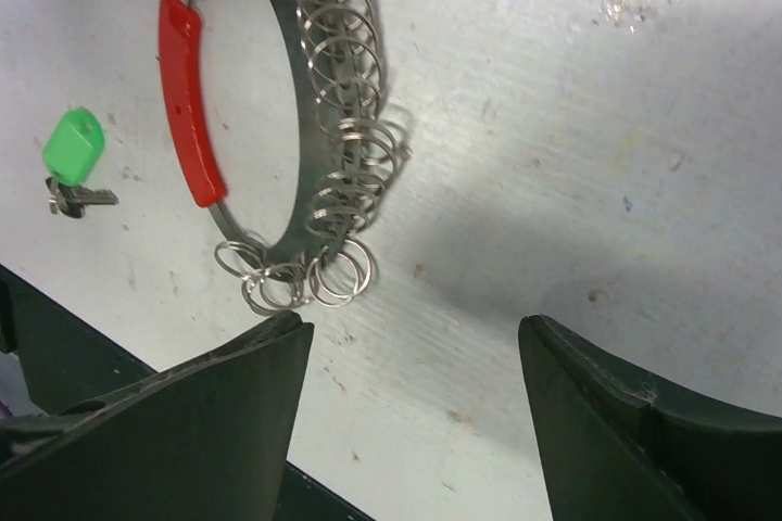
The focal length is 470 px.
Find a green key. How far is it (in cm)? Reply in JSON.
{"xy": [74, 147], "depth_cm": 22.9}
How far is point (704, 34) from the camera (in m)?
0.112
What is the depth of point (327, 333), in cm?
20.9
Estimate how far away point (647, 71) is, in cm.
12.0
